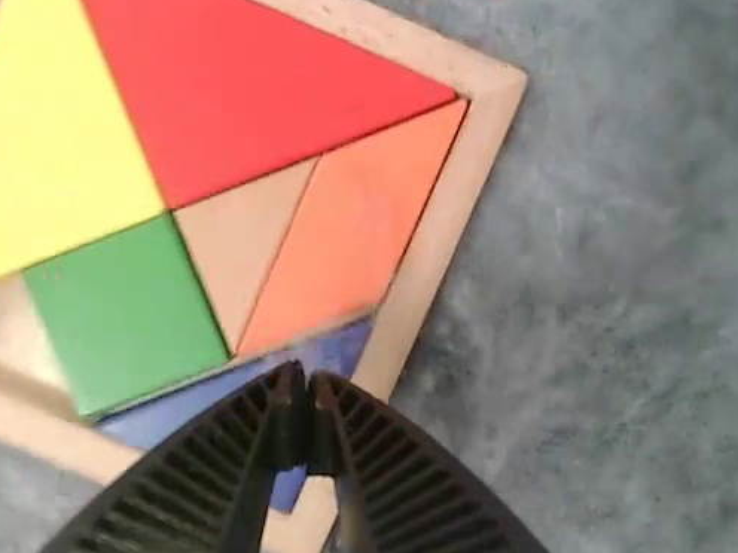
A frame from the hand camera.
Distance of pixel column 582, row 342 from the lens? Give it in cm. Its depth is about 16.2 cm.
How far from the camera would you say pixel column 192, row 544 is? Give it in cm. Approximately 8.5 cm.
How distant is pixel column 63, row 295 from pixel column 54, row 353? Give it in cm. 1.4 cm or so.
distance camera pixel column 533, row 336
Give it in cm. Estimated at 16.1 cm.
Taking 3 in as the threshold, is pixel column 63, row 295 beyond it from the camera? Yes.
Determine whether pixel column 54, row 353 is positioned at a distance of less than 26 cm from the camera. Yes.
